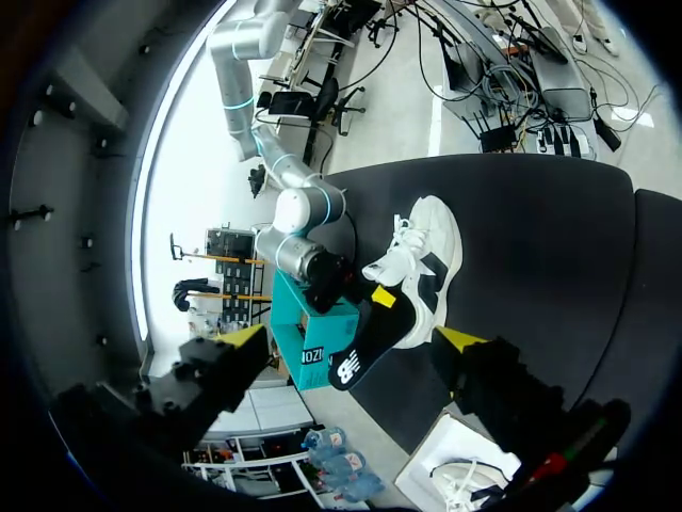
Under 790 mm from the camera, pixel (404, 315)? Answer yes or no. Yes.
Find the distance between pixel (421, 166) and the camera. 471 mm.
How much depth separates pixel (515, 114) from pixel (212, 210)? 2036 mm.
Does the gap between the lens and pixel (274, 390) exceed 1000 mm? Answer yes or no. Yes.
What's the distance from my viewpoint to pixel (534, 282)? 247 mm.
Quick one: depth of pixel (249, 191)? 2925 mm.
